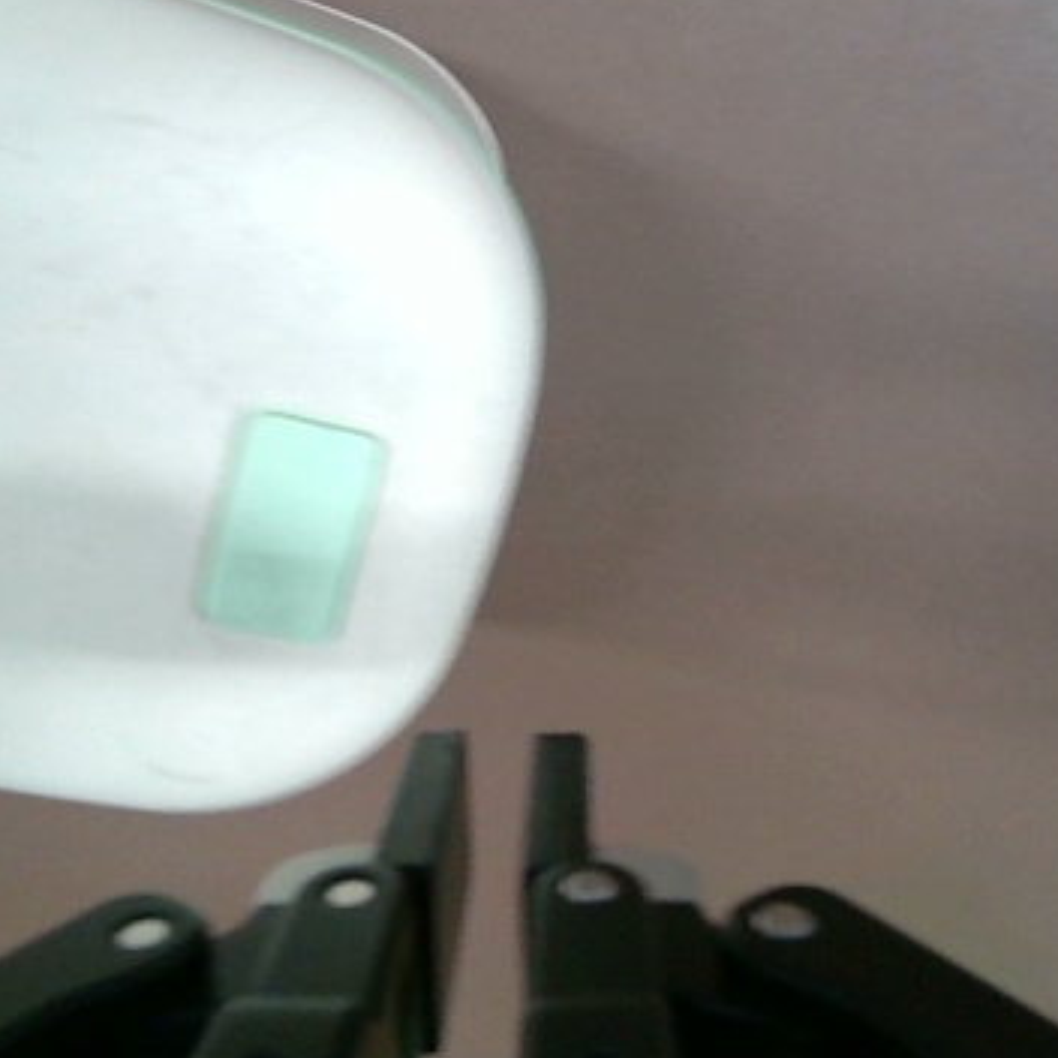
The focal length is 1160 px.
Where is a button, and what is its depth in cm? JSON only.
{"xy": [293, 521], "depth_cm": 21.0}
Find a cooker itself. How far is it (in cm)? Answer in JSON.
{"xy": [31, 353], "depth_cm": 19.7}
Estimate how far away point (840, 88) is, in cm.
37.2
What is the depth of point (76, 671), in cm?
21.6
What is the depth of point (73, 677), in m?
0.216
